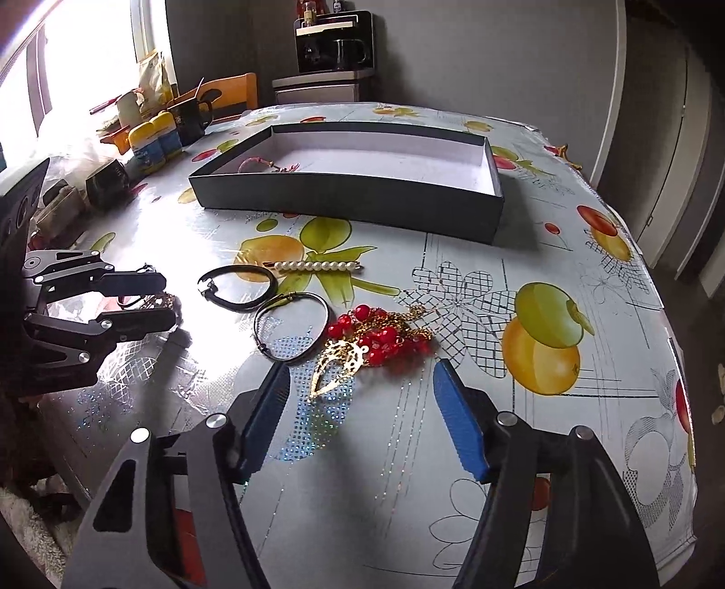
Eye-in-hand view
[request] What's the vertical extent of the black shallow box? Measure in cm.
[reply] 4
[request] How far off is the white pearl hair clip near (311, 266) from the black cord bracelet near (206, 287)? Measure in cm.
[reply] 8
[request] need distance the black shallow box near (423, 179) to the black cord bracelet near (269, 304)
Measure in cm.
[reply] 20
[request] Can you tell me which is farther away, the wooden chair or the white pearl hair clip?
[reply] wooden chair
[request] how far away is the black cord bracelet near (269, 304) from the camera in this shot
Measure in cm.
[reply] 17
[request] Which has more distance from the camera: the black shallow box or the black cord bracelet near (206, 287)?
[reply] black shallow box
